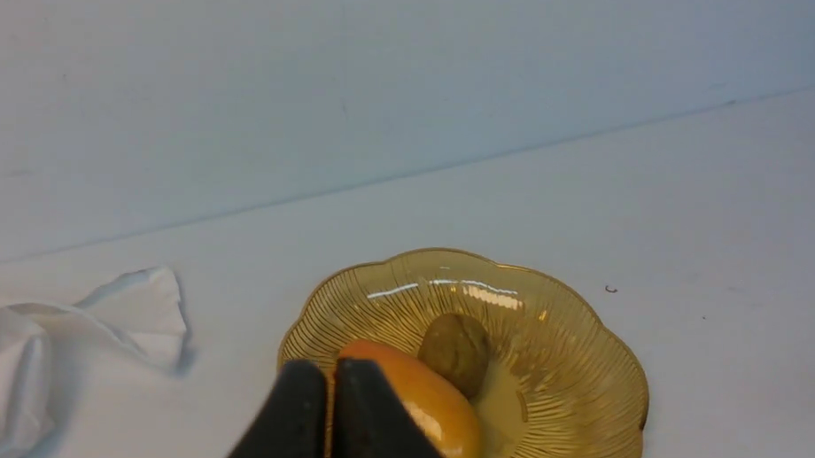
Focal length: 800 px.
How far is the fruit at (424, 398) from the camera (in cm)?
52.5
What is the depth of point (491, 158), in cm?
83.3
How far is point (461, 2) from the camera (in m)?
0.689
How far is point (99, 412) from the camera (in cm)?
57.0
